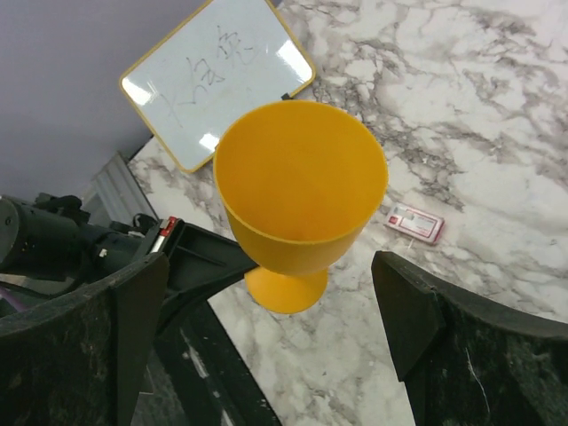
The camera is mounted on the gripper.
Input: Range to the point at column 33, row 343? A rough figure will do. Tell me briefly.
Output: From the viewpoint of this photo, the point at column 33, row 343 is 68 mm away.
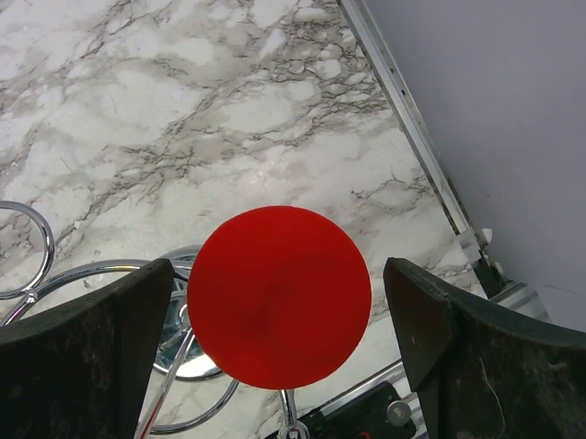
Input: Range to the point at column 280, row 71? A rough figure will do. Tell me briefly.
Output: From the viewpoint of this photo, the point at column 280, row 71 is 408 mm away.
